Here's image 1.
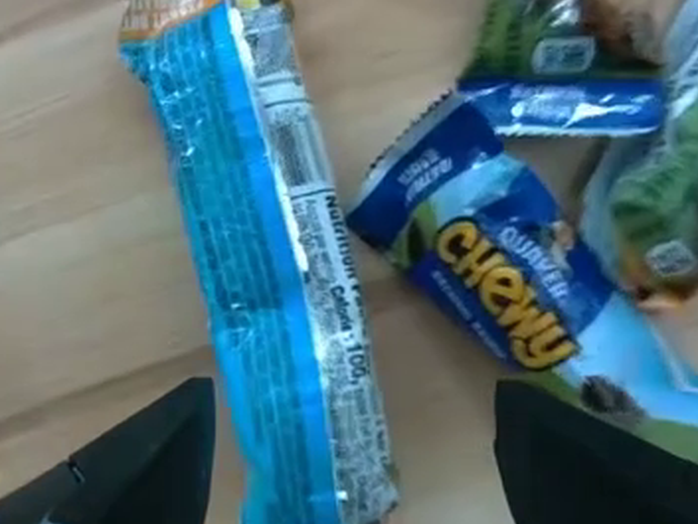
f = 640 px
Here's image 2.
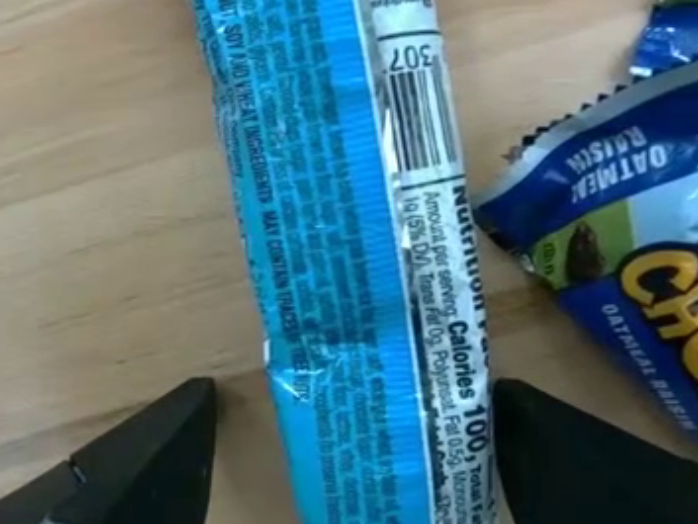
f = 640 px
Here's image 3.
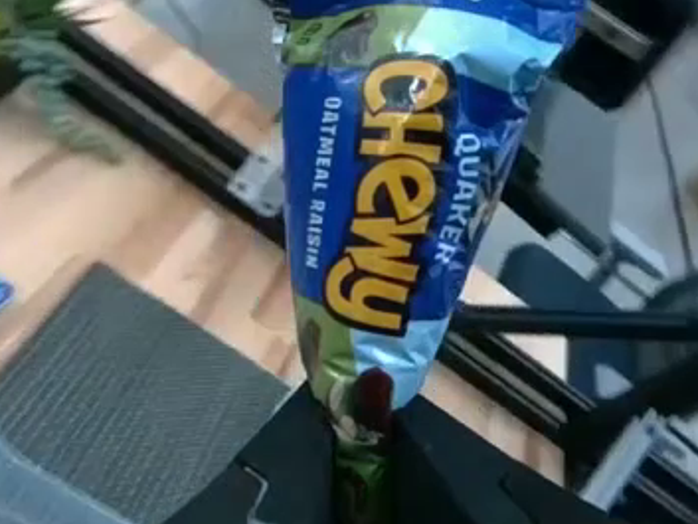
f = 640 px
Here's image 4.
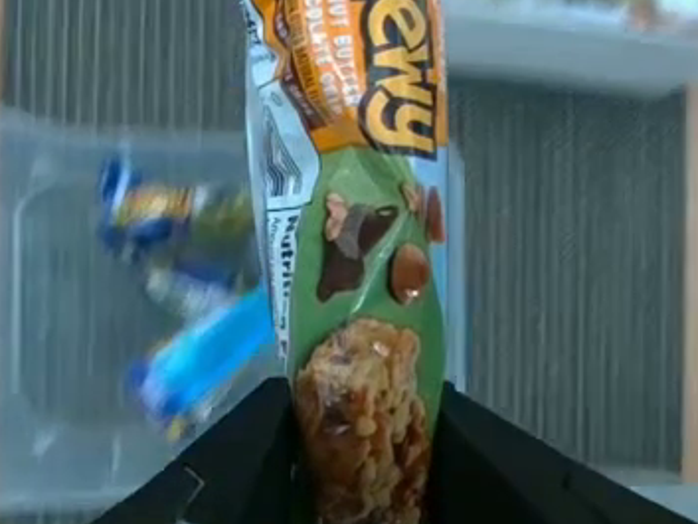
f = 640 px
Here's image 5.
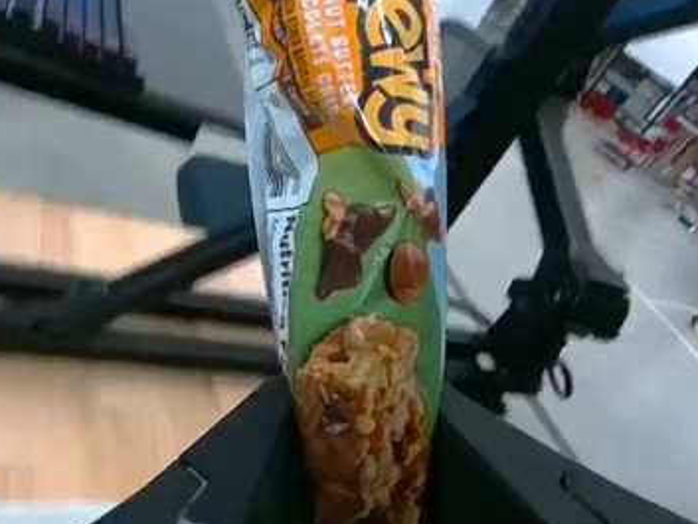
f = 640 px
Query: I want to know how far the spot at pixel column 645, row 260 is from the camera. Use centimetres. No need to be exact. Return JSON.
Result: {"answer_cm": 413}
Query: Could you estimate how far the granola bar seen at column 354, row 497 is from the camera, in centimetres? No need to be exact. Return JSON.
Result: {"answer_cm": 8}
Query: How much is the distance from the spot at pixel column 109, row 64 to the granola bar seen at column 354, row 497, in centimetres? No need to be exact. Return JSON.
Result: {"answer_cm": 61}
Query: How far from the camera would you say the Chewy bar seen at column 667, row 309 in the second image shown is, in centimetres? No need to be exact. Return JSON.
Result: {"answer_cm": 9}
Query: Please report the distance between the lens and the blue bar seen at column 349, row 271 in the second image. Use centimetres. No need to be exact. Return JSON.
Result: {"answer_cm": 9}
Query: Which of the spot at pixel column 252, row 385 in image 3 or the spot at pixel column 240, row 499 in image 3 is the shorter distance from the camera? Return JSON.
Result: {"answer": "spot at pixel column 240, row 499 in image 3"}
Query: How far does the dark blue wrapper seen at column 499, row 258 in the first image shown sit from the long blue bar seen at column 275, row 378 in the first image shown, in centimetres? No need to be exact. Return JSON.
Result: {"answer_cm": 5}
